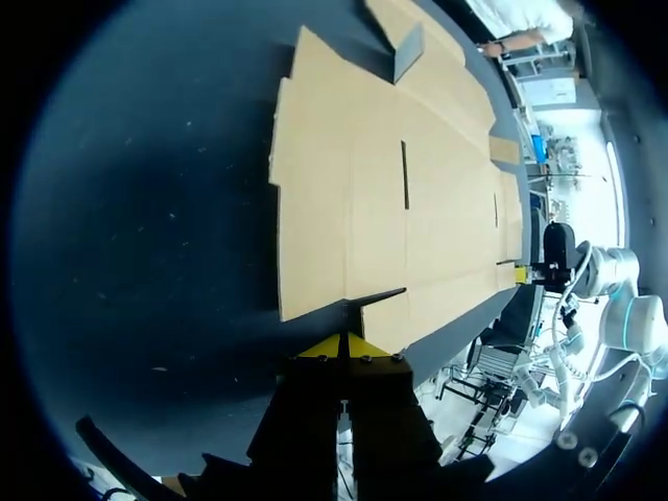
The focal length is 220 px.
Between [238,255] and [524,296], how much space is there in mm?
1257

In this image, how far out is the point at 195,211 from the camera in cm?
6.4

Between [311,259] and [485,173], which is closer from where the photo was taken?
[311,259]

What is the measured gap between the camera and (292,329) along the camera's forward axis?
90 mm

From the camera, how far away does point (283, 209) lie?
3.20 inches

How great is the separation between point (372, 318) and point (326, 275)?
0.037 metres

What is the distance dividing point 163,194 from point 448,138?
0.204 meters

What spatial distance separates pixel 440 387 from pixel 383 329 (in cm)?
221.2

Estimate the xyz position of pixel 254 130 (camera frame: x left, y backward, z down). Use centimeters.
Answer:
(3.6, -7.3, -5.1)

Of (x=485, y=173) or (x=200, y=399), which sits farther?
(x=485, y=173)

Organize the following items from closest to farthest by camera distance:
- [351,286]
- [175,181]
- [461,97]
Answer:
[175,181], [351,286], [461,97]

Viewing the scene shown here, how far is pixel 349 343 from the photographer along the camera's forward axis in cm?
9.3

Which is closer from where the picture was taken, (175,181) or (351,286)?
(175,181)

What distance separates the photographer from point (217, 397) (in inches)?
2.75

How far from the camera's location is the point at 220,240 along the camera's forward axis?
71mm

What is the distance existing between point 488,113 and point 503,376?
1.925 meters

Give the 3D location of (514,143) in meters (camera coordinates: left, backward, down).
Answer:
(-0.234, -0.202, -0.157)

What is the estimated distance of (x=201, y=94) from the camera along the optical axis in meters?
0.057

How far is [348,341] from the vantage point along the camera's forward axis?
98mm

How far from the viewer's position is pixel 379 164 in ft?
0.367

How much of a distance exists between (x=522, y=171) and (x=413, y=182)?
22.09 inches

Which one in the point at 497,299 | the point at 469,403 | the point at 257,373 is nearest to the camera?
the point at 257,373

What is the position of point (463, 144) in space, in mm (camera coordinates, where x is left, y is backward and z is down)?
(-122, -177, -114)
